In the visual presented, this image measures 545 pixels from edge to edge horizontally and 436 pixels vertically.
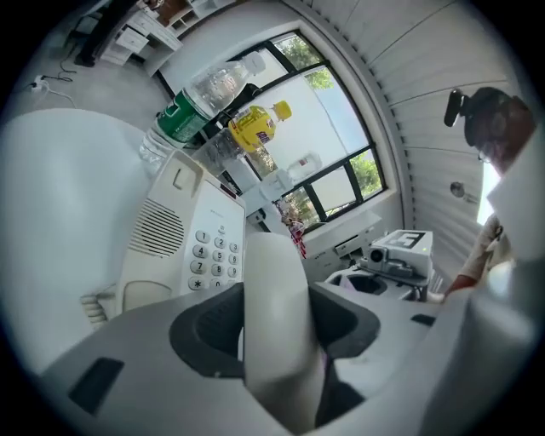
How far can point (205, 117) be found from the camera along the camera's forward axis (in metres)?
0.14

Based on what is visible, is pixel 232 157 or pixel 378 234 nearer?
pixel 232 157

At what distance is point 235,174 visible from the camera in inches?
75.41

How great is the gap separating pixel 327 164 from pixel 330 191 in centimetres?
50.8

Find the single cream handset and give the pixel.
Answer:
[274, 316]

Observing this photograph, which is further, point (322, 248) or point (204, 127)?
point (322, 248)

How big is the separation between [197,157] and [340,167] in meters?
2.50

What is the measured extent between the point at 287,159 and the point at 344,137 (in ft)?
3.70

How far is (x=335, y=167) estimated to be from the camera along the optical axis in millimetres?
2084

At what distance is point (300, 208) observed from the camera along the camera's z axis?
2429 mm

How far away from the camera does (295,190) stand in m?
2.27

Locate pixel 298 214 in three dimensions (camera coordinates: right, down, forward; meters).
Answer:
(0.481, -0.096, 2.468)

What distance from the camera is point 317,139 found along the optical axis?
76.42 inches

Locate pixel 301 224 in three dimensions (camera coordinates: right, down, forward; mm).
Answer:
(538, 102, 2420)

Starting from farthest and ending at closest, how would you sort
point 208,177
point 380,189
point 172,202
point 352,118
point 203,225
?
point 380,189
point 352,118
point 208,177
point 203,225
point 172,202

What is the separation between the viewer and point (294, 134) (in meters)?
1.92

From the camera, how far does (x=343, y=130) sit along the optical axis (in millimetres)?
1841

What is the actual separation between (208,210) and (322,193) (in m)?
2.46
